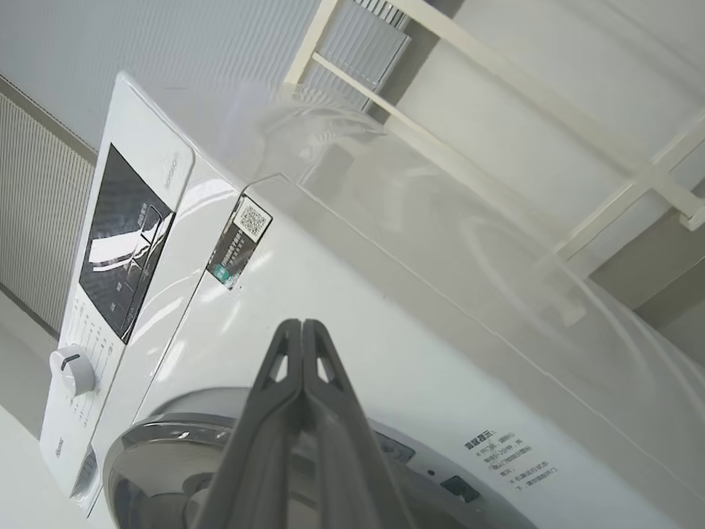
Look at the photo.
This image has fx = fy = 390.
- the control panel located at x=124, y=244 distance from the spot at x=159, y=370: 11.0 centimetres.
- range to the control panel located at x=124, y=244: 28.2 centimetres.
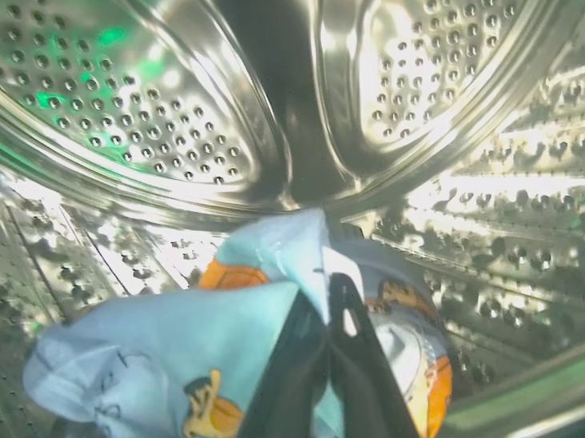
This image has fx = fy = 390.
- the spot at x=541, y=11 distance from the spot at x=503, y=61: 3.9 centimetres.
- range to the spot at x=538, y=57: 25.5 centimetres.
